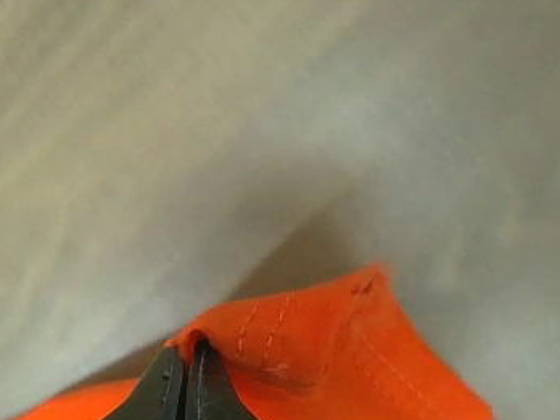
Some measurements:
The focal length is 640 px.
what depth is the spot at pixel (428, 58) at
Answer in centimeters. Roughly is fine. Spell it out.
Twenty centimetres.

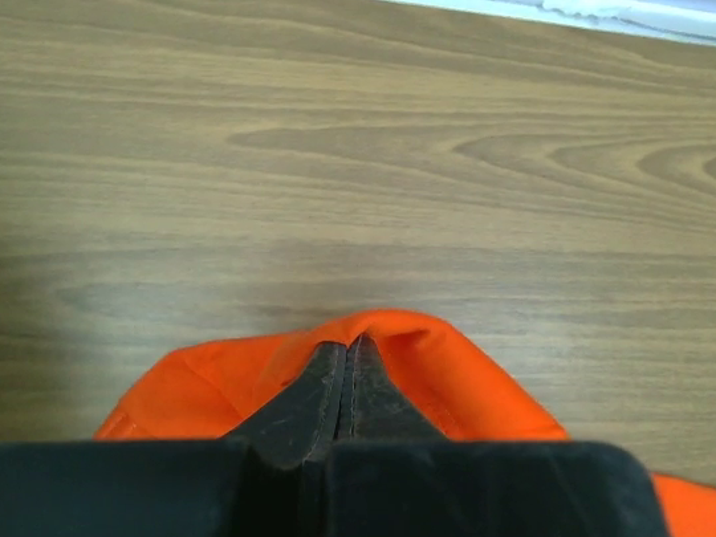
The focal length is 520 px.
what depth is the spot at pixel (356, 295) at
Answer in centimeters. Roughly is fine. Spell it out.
Twenty-two centimetres.

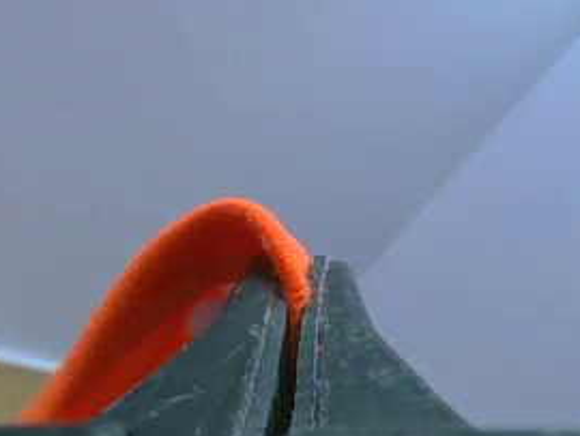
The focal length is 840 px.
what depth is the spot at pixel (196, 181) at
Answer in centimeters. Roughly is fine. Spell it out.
One hundred centimetres.

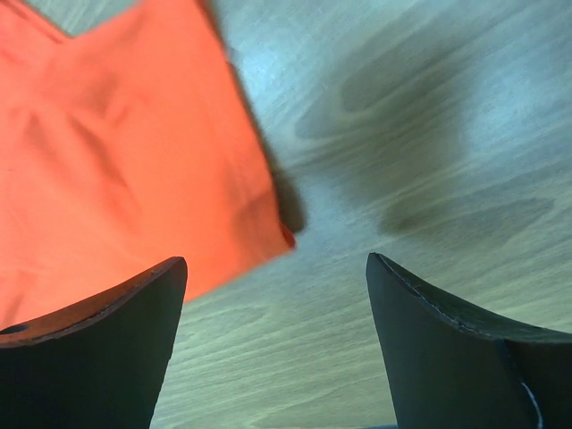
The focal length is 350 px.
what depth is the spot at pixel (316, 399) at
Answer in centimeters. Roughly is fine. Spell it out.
Twenty-three centimetres.

